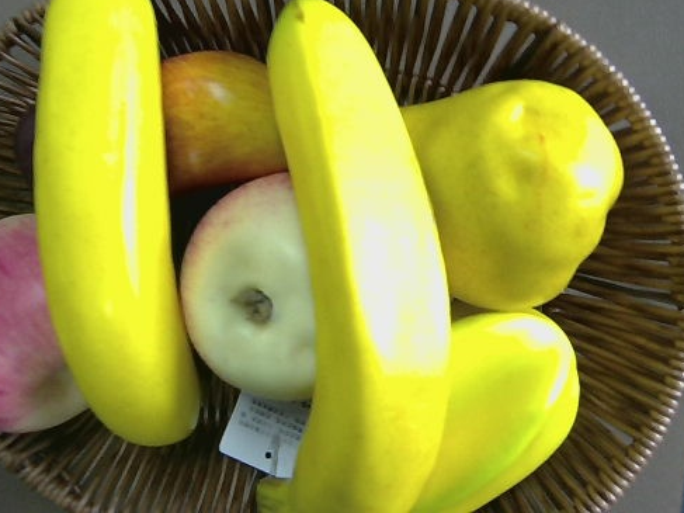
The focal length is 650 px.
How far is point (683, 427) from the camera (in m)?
0.255
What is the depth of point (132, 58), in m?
0.214
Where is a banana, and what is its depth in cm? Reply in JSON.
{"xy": [101, 197], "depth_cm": 20.2}
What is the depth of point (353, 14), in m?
0.249
